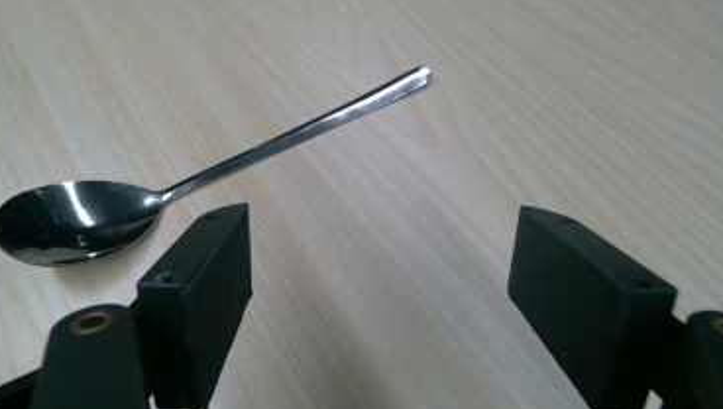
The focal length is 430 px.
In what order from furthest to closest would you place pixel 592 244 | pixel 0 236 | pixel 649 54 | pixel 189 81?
pixel 649 54
pixel 189 81
pixel 0 236
pixel 592 244

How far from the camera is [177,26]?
20.4 centimetres

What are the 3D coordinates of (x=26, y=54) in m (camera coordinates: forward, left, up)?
(0.186, 0.154, 0.069)

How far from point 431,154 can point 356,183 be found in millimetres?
37

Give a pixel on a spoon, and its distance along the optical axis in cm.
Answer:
(189,181), 16.9 cm

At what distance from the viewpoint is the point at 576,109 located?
0.21m

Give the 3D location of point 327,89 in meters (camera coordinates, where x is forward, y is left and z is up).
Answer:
(0.199, 0.016, 0.054)

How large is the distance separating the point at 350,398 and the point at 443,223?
0.249 feet

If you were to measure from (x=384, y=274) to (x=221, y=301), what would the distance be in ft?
0.30

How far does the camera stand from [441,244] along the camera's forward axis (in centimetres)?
17.3

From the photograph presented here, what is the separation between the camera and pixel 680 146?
213 millimetres

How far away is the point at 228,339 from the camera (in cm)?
8.7

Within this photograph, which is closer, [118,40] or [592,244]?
[592,244]

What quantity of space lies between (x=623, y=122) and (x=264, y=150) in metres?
0.17

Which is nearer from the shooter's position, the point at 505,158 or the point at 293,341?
the point at 293,341

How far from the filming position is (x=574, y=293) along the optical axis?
0.08 m

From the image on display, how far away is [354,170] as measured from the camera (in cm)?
18.2

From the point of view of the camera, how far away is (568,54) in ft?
0.76
